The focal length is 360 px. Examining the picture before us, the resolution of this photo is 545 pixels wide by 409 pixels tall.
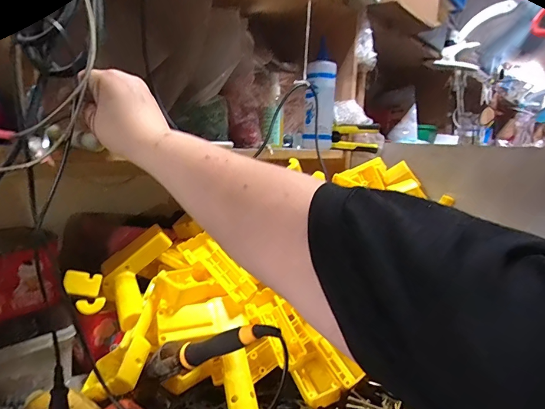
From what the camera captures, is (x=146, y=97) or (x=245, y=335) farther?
(x=146, y=97)

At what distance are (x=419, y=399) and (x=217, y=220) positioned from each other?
0.170 meters

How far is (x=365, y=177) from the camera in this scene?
0.633m

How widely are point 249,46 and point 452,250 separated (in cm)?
51.0

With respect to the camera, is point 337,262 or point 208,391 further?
point 208,391

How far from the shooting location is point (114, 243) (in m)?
0.555

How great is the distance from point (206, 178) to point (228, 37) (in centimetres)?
36.5

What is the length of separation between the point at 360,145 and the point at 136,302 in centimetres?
52.3

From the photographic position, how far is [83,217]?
0.570 meters

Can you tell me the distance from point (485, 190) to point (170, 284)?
2.027ft

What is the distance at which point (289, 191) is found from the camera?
0.791 feet

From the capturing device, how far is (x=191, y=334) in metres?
0.418

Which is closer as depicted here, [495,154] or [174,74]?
[174,74]

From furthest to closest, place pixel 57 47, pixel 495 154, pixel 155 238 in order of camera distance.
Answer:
pixel 495 154, pixel 155 238, pixel 57 47

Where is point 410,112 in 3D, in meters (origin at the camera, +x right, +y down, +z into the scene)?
(0.458, -0.305, 1.177)

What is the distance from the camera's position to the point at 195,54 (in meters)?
0.552

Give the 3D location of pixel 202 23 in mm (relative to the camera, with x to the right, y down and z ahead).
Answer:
(-106, -275, 541)

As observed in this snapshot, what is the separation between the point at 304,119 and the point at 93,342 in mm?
555

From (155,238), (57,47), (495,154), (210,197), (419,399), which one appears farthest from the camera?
(495,154)

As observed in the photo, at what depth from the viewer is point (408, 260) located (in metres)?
0.188

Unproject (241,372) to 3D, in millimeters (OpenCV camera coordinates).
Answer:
(-36, 195, 414)

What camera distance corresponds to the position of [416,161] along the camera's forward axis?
2.537ft

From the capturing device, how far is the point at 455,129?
130.9cm
